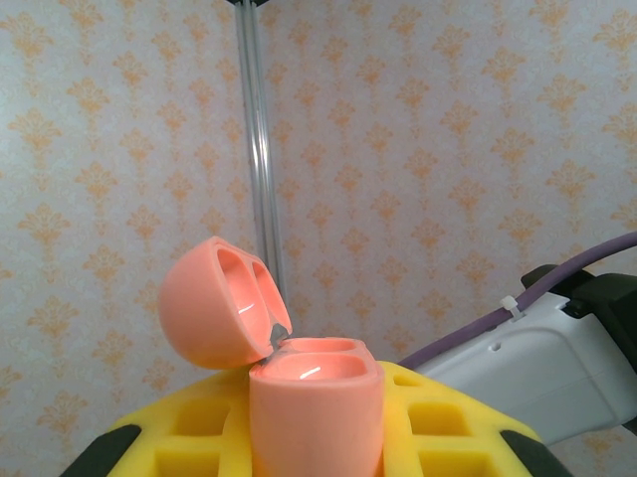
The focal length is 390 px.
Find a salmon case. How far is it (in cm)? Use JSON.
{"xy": [314, 398], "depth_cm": 5.1}
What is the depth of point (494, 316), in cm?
21.4
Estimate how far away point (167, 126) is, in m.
0.670
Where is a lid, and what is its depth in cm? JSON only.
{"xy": [214, 303], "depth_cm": 6.1}
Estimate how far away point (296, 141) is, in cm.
80.6
